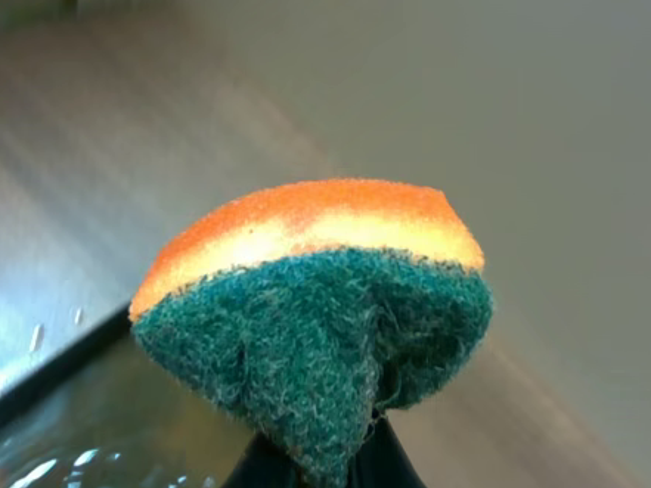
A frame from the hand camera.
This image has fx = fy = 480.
What's the 3D distance the spot at (605, 224) to the spot at (604, 373)? Use cm. Round it. Format: JSON
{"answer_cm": 17}
How far off is the spot at (76, 36) from whoever took this picture? Use cm. Round it. Format: JSON
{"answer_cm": 46}
Looking at this photo, is the spot at (253, 148) or the spot at (605, 224) farther from where the picture was taken? Format: JSON
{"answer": "spot at (253, 148)"}
The spot at (561, 447) is how far from the camera? Use cm. Round it. Format: JSON
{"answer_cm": 48}
Give me the depth of the spot at (604, 373). Use cm. Round it. Format: JSON
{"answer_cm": 46}
